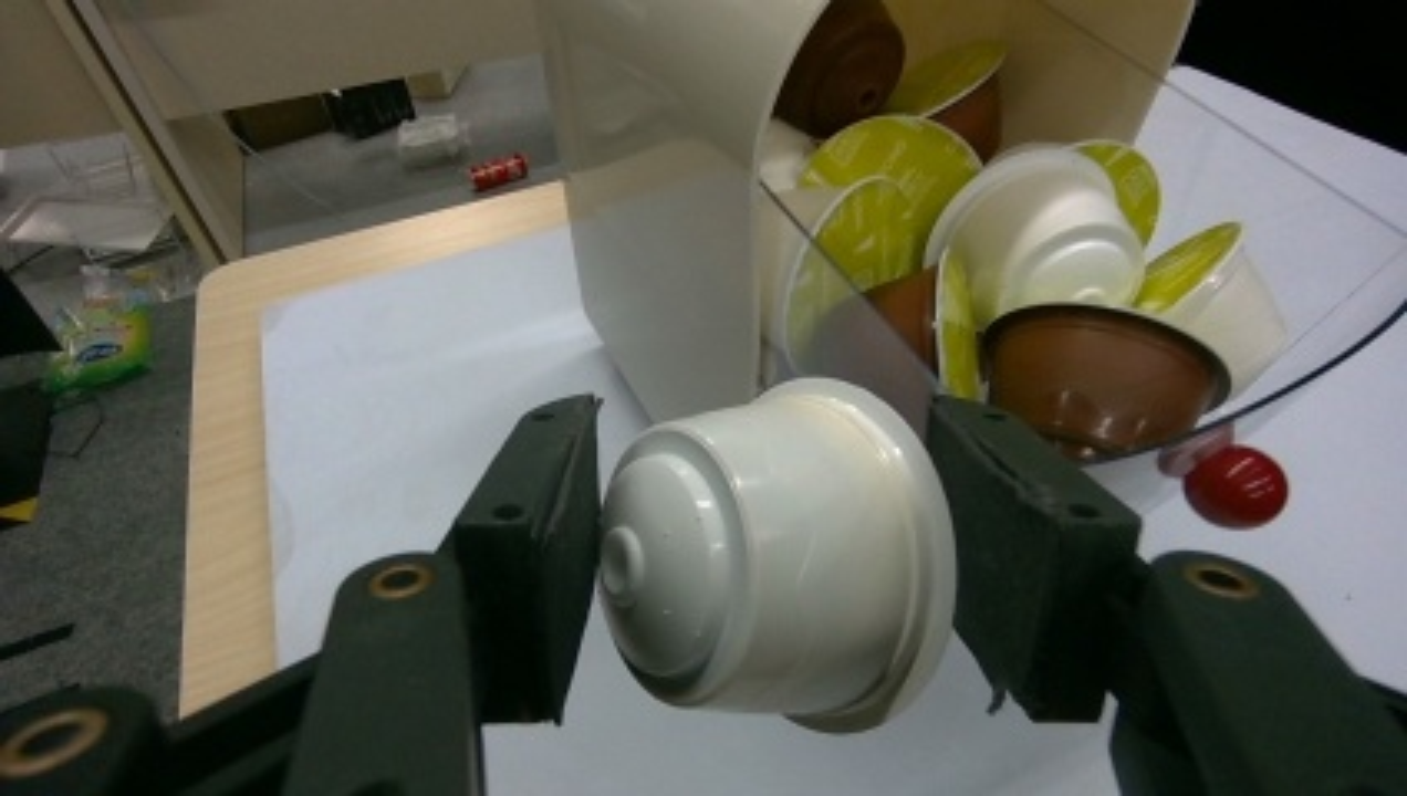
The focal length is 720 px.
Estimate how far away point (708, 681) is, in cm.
8.1
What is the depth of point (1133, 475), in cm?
12.8
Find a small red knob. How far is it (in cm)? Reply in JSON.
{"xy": [1232, 485], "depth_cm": 14.2}
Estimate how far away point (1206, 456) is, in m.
0.14
